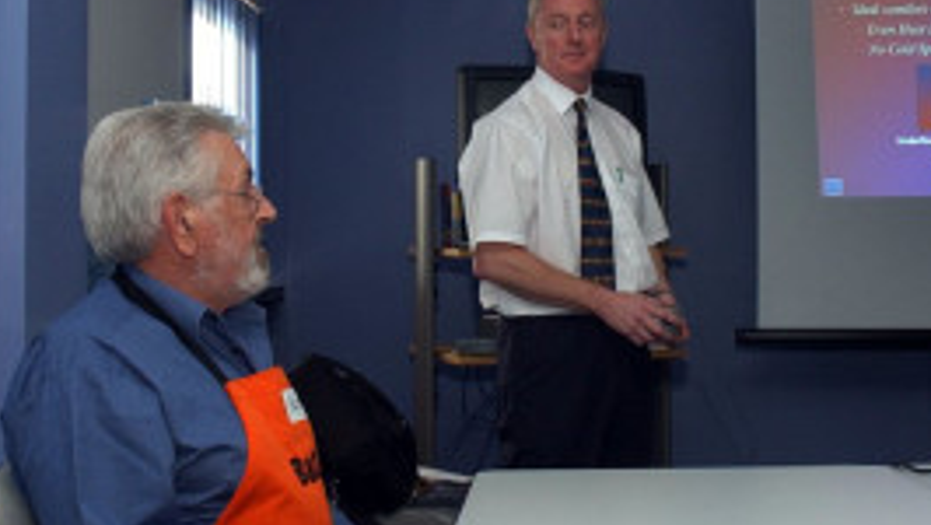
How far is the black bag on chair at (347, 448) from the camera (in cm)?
281.8
